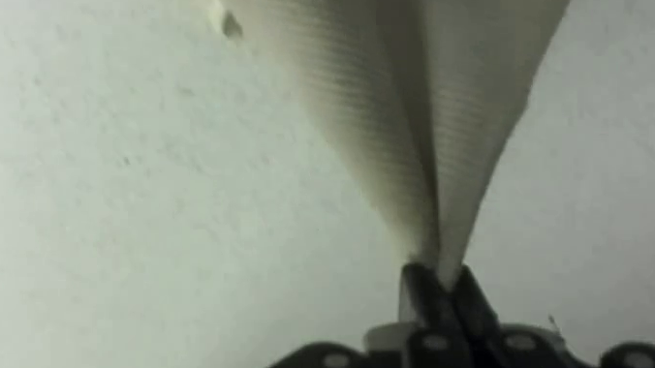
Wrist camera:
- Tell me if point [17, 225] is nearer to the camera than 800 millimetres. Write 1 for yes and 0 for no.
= 1
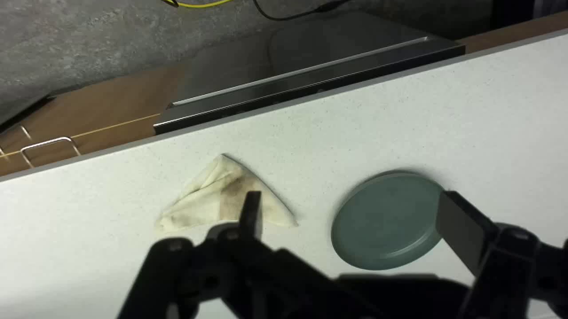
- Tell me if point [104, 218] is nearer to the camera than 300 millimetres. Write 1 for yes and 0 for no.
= 0
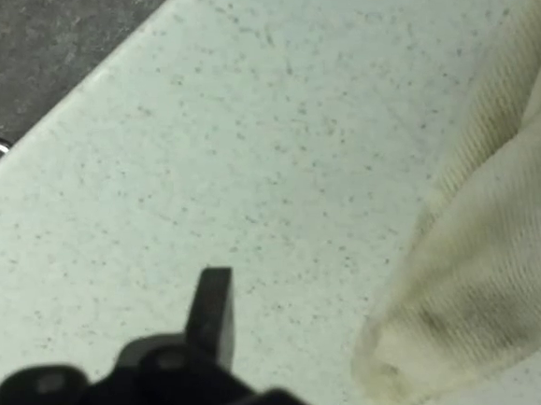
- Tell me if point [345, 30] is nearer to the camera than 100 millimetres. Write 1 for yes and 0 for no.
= 0
